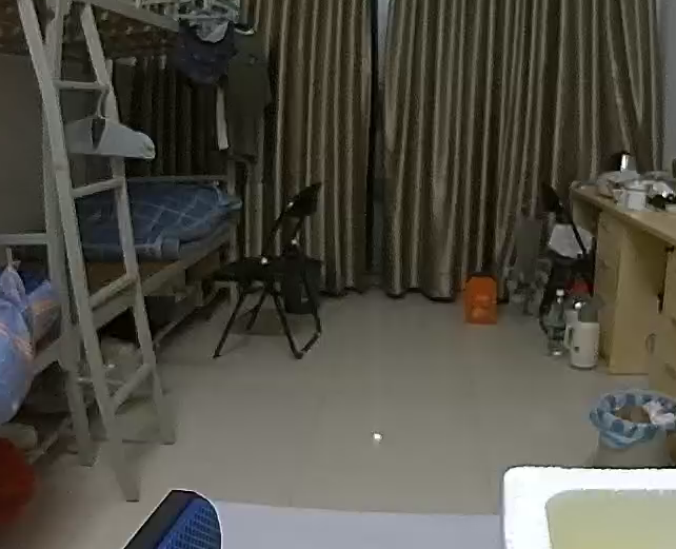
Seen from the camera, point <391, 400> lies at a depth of two hundred forty-five centimetres.
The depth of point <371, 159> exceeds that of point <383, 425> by one hundred sixty centimetres.
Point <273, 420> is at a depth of two hundred thirty centimetres.
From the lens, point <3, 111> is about two hundred eighty-one centimetres away.
